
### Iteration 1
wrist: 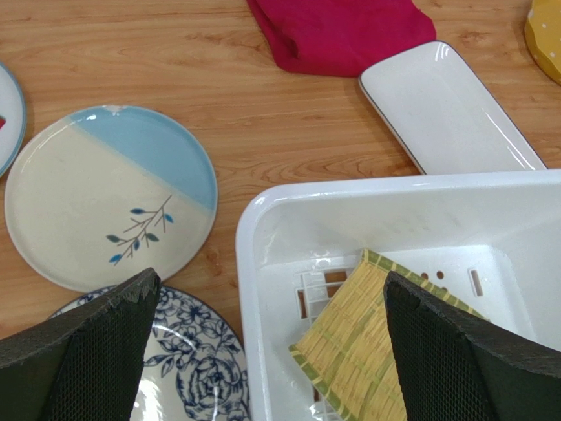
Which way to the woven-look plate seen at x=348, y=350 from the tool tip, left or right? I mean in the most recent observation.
Right


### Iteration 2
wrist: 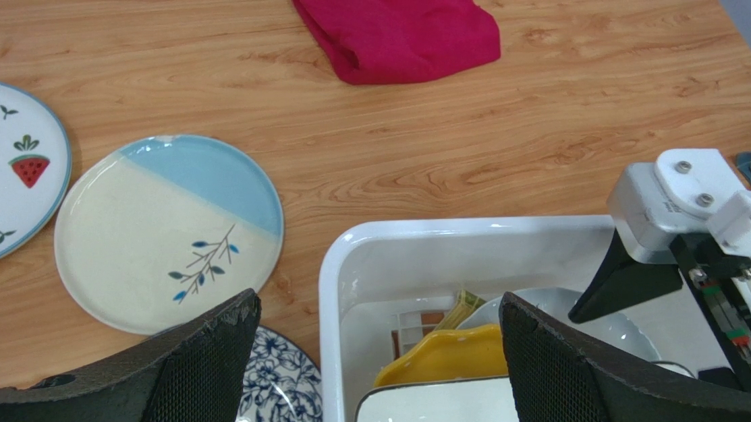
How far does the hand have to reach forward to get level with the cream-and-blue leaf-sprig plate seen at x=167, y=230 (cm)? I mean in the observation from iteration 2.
20.4 centimeters


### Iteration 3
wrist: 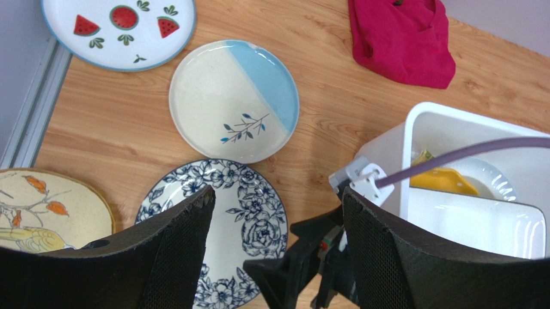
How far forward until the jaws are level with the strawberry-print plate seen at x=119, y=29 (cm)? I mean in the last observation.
33.6 centimeters

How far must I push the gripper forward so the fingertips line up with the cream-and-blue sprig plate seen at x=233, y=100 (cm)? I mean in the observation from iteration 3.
28.0 centimeters


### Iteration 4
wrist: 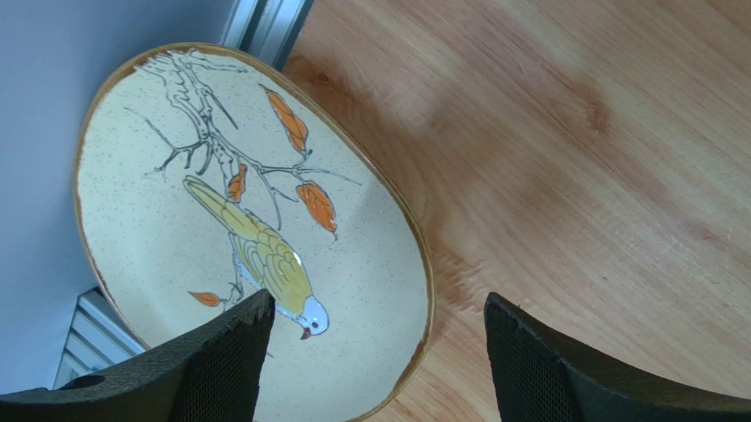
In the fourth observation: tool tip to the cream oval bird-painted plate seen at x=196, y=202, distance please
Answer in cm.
12.6 centimeters

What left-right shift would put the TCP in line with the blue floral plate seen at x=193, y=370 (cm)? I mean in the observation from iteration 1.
Left: 7.3 centimeters

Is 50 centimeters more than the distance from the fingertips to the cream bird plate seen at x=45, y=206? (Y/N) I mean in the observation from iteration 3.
Y

